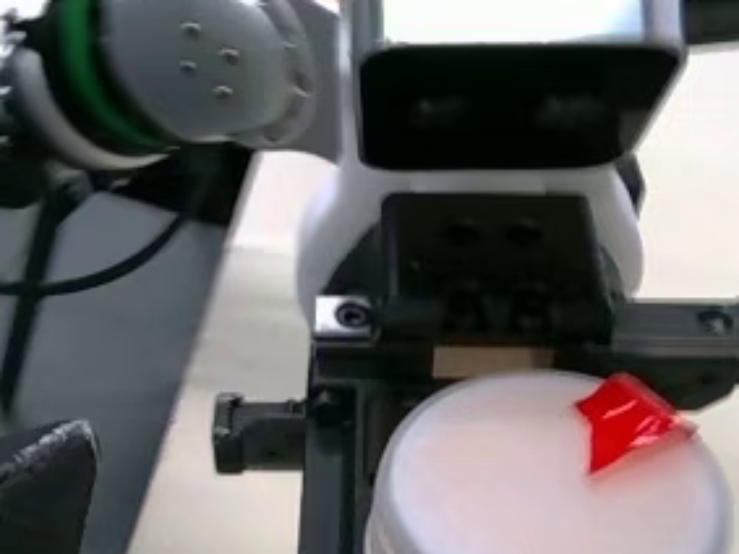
Q1. How far away from the viewer does the spot at 672,312 sit? (Unit: cm) Use a full sentence.
A1. Relative to the camera, the spot at 672,312 sits at a depth of 16.2 cm.

Q2. How far away from the viewer does the spot at 228,45 sit? (Unit: cm) Use a full sentence.
A2. Relative to the camera, the spot at 228,45 sits at a depth of 26.2 cm.

Q3. How far away from the viewer does the spot at 1,160 sit? (Unit: cm) Use a full sentence.
A3. Relative to the camera, the spot at 1,160 sits at a depth of 31.7 cm.

Q4. How far away from the viewer does the spot at 424,500 sit? (Unit: cm) Use a full sentence.
A4. Relative to the camera, the spot at 424,500 sits at a depth of 10.7 cm.

Q5. How far away from the viewer does the spot at 379,53 sit? (Unit: cm) Use a full sentence.
A5. Relative to the camera, the spot at 379,53 sits at a depth of 12.3 cm.

